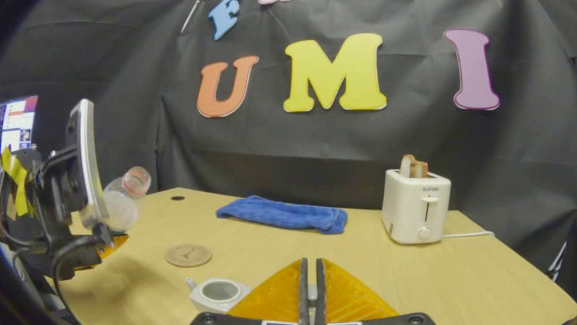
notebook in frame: No
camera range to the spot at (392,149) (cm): 63
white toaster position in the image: (416,205)
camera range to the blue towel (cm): 64
